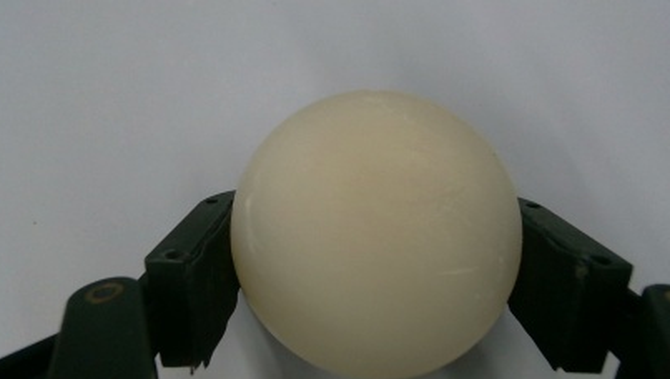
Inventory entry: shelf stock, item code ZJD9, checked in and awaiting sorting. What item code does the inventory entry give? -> The item code in the entry is ZJD9.
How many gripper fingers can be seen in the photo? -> Two gripper fingers can be seen.
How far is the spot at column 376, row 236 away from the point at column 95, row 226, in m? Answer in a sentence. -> It's about 0.095 meters.
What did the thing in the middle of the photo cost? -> Can't tell from the photo.
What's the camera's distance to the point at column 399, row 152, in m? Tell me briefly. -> Roughly 0.071 meters.
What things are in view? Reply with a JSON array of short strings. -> ["round cream-coloured object", "left black gripper finger", "right black gripper finger", "pale plain surface"]
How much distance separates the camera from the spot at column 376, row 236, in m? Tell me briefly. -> Looks like 0.067 meters.
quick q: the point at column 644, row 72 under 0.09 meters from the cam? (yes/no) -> no
